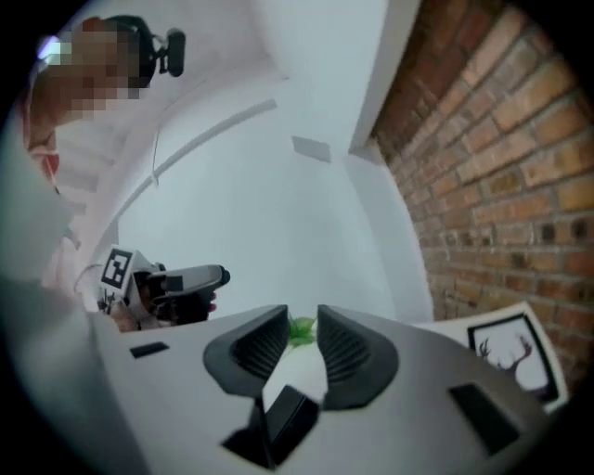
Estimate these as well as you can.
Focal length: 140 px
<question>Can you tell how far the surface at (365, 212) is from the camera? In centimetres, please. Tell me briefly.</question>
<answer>From where the picture was taken, the surface at (365, 212) is about 59.5 centimetres away.</answer>
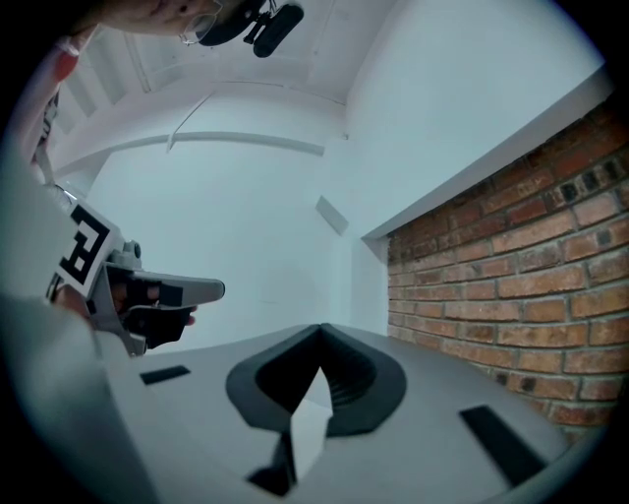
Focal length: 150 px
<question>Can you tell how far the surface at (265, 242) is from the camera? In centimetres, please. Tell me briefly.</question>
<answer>From where the picture was taken, the surface at (265, 242) is about 76.9 centimetres away.</answer>
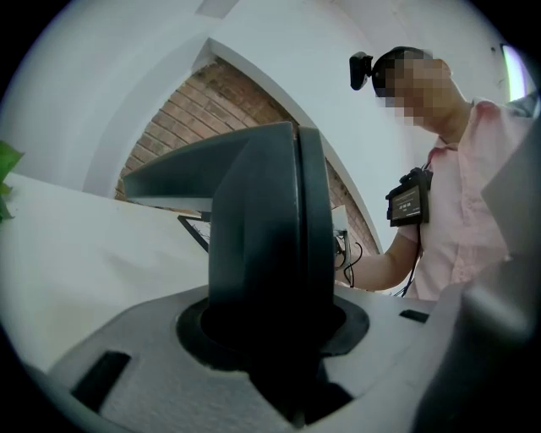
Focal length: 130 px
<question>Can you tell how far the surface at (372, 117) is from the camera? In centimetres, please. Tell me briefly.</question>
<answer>From where the picture was taken, the surface at (372, 117) is about 66.7 centimetres away.</answer>
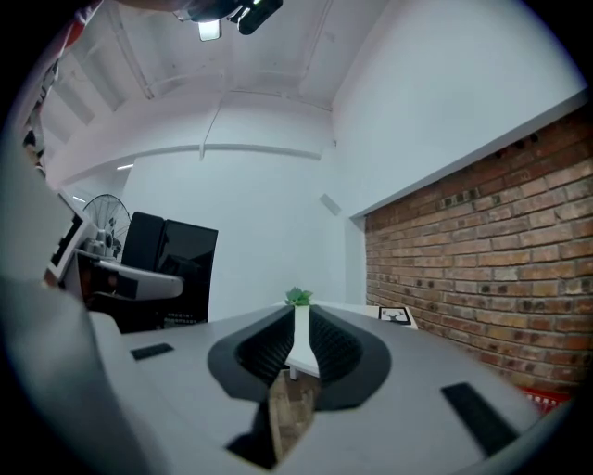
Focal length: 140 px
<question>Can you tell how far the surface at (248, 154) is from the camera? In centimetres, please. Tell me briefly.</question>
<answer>From where the picture was taken, the surface at (248, 154) is about 126.1 centimetres away.</answer>
